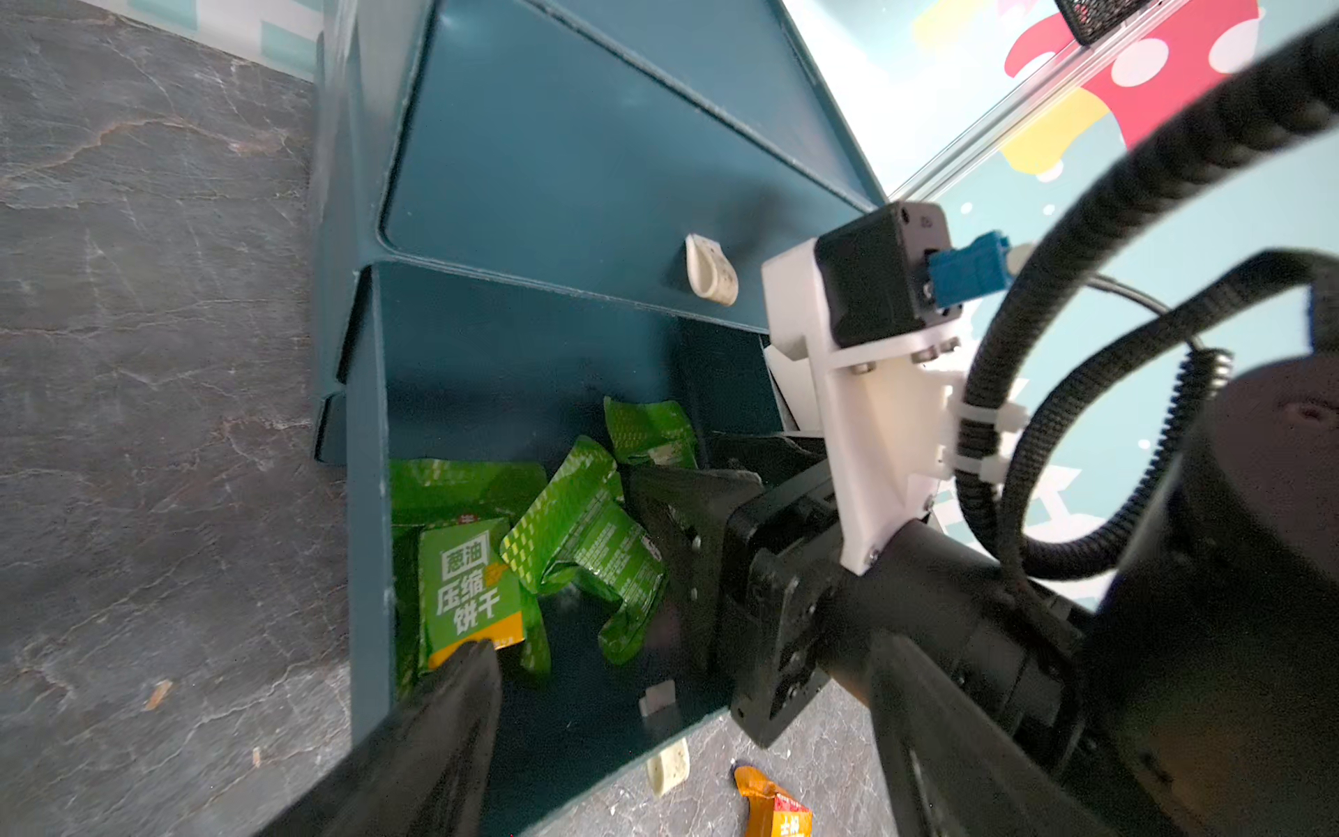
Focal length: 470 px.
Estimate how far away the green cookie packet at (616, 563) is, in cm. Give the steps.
Actual size ≈ 6.8 cm
Opposite edges: (538, 496), (659, 600)
Size in the image = √((659 - 538)² + (600 - 496)²) = 160 px
Depth = focal length × actual size / size in the image = 470 × 6.8 / 160 = 20.0 cm
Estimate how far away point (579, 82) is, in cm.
10.0
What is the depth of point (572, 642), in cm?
19.4
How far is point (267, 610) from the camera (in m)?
0.19
